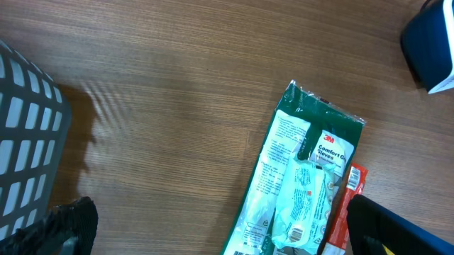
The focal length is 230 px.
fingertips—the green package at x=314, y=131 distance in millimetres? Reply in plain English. The gap from the gripper tips to the green package at x=314, y=131 is around 262 mm.
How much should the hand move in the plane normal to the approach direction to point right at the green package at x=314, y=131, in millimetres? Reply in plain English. The in-plane displacement from the gripper axis to the green package at x=314, y=131 amounts to 123 mm to the right and 75 mm down.
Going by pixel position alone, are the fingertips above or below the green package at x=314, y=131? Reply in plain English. In the frame, the fingertips are below the green package at x=314, y=131.
